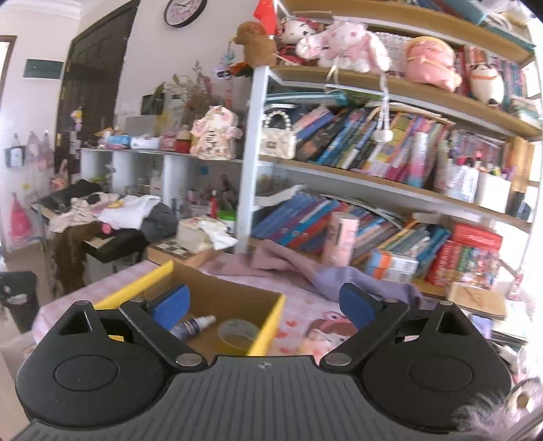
- the small spray bottle located at column 192, row 326 distance to camera: 17.0 inches.
- the point at column 323, row 298 distance to camera: 25.4 inches.
- the point at column 147, row 155 distance to camera: 50.4 inches.
- the point at column 409, row 269 distance to camera: 25.9 inches.
- the point at column 233, row 29 distance to camera: 36.9 inches.
